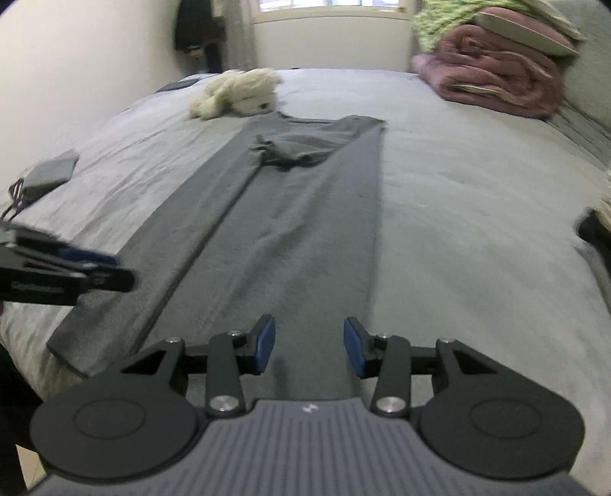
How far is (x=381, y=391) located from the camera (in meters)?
0.061

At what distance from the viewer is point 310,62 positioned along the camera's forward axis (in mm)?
2062

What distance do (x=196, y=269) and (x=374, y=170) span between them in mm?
246

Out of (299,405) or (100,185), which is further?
(100,185)

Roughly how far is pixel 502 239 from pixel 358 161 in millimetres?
212

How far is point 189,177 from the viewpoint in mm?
374

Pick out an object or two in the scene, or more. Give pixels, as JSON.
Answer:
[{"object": "grey pouch", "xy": [52, 173]}]

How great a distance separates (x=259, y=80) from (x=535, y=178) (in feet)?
2.022

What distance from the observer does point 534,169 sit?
37.4cm

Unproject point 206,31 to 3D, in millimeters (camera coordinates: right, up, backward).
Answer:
(-842, 1850, -1686)

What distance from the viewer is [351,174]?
33.8 cm

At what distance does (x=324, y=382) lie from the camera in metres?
0.160

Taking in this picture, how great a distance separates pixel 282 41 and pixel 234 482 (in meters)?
2.727

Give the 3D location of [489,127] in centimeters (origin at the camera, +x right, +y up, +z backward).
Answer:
(44.9, 31.3, -54.0)

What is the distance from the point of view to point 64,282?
123 mm

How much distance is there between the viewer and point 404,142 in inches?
17.40

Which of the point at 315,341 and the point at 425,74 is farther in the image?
the point at 425,74

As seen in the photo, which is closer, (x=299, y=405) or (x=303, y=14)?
(x=299, y=405)
